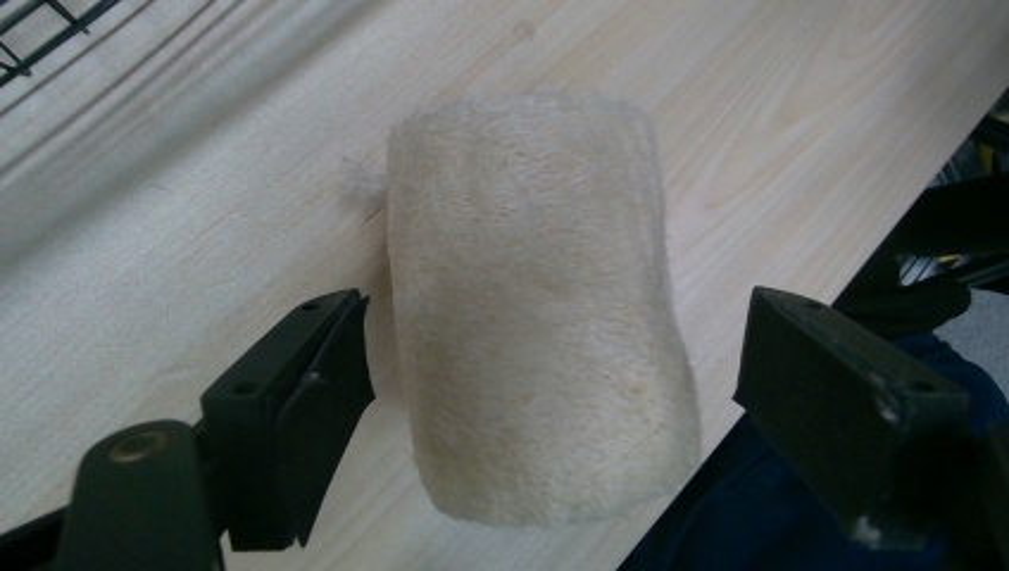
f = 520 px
1. What's the actual width across the pale loofah roll? Reply in plain English.
The real width of the pale loofah roll is roughly 0.054 m.
